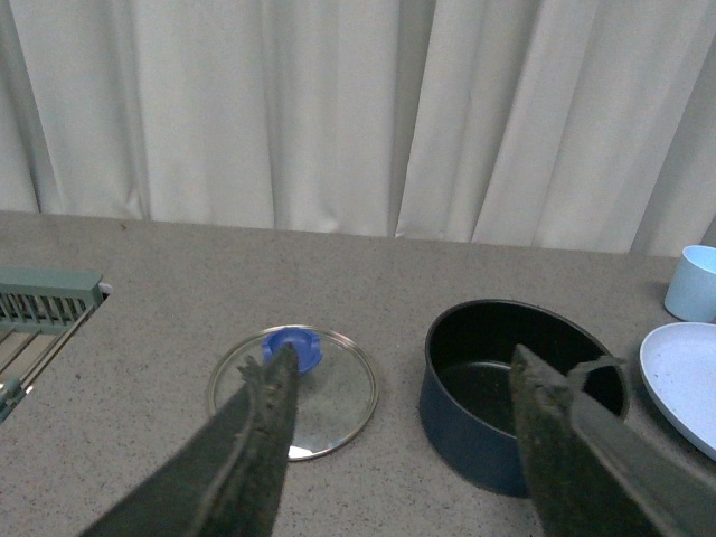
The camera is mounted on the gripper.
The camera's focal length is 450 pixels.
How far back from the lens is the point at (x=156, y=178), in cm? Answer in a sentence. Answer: It's roughly 68.5 cm from the lens.
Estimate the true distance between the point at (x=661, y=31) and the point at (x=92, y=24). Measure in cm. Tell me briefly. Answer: roughly 72.9 cm
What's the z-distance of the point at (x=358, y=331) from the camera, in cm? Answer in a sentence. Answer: I'd say 52.5 cm.
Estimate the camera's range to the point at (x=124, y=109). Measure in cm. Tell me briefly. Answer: Approximately 64.4 cm.
